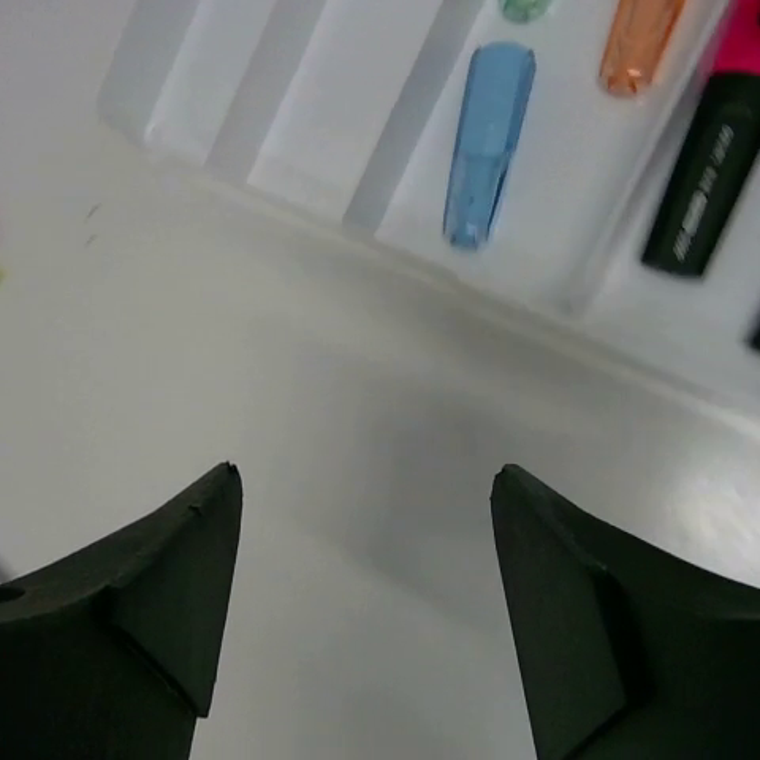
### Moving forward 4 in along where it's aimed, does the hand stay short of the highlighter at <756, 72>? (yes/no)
Yes

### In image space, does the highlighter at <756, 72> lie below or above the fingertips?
Above

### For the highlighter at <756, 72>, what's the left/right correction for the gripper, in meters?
0.138 to the right

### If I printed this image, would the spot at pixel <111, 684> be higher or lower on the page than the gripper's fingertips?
Lower

